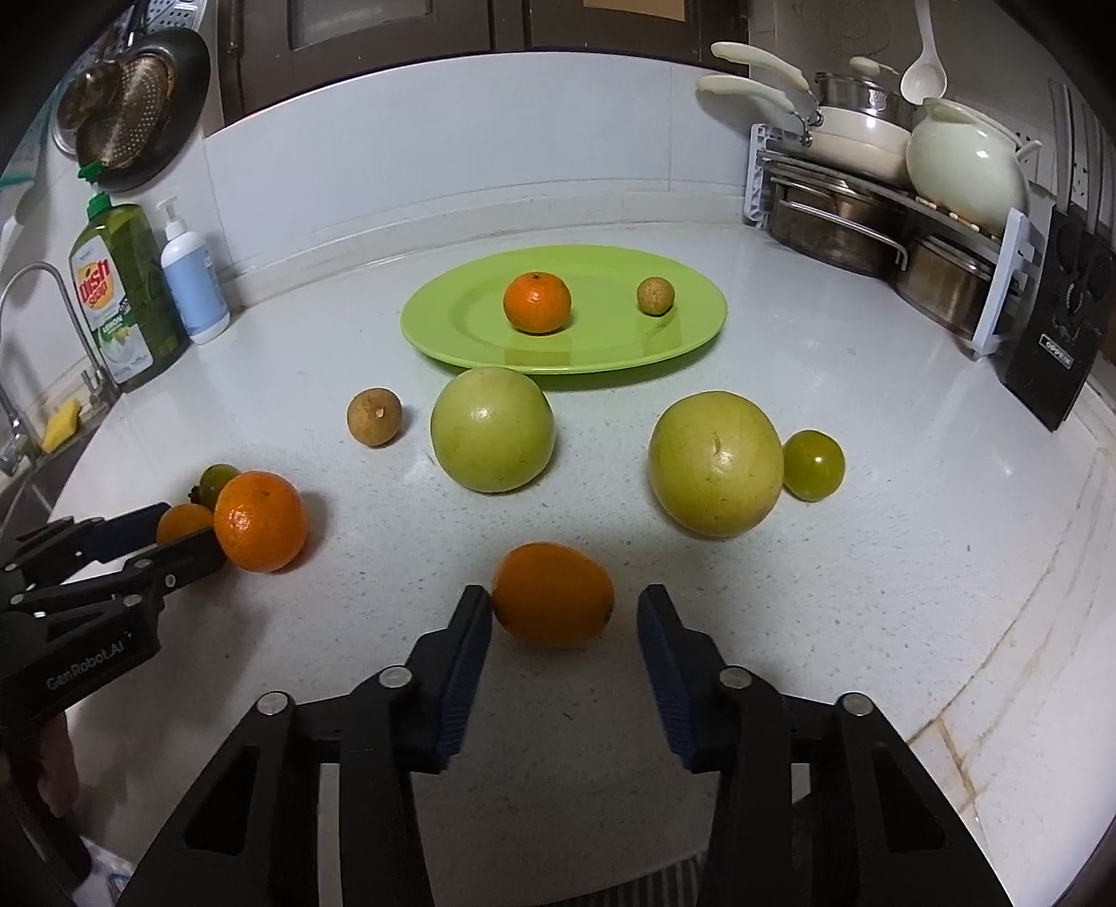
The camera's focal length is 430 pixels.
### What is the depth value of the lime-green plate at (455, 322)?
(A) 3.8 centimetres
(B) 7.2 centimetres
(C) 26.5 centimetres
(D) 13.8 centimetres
C

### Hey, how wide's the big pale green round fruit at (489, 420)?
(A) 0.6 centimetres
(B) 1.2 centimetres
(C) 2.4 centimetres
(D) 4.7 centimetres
D

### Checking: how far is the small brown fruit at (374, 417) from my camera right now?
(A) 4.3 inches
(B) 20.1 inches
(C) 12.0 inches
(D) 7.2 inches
D

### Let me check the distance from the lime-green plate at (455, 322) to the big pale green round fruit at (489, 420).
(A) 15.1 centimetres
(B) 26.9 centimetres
A

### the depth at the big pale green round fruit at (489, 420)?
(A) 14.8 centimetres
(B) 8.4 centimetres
A

